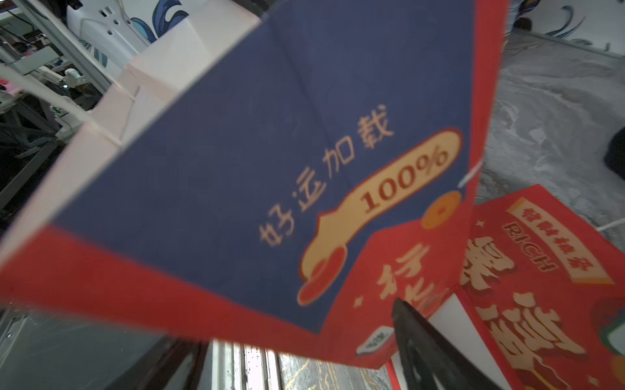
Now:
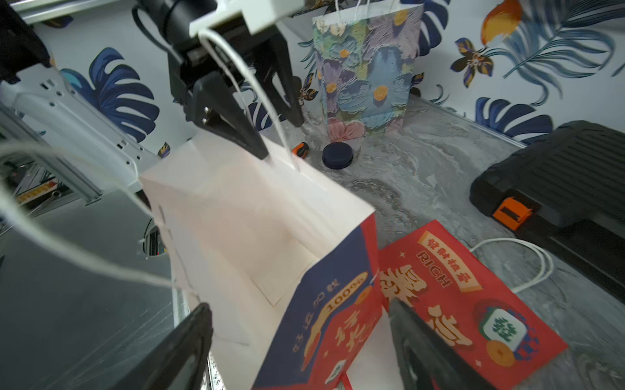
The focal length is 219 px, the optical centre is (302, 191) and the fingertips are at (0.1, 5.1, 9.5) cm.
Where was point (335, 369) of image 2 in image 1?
[375, 337]
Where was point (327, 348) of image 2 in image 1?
[361, 292]
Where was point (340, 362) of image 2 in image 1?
[385, 328]
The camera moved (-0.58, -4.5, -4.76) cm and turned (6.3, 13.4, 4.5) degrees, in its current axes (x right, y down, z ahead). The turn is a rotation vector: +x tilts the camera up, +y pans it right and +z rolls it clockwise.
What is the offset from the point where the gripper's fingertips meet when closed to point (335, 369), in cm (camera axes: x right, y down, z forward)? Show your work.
In image 1: (375, 337)
Lens distortion: small, but non-square pixels can throw off triangulation
Depth ≈ 23.8 cm
Right of the camera ≈ 3.6 cm
Down from the camera ≈ 18.2 cm
From the fingertips = (right, down, depth) - fingertips = (3.6, 18.2, 23.8) - (0.1, 5.1, 9.5) = (3.5, 13.1, 14.3) cm
Would the fingertips close on that exact spot? no
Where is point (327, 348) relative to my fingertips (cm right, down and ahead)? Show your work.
In image 1: (361, 292)
Lens distortion: small, but non-square pixels can throw off triangulation
Depth ≈ 18.7 cm
Right of the camera ≈ 2.1 cm
Down from the camera ≈ 12.6 cm
From the fingertips = (right, down, depth) - fingertips = (2.1, 12.6, 18.7) - (0.1, 5.1, 9.5) = (2.0, 7.5, 9.2) cm
Would the fingertips close on that exact spot? no
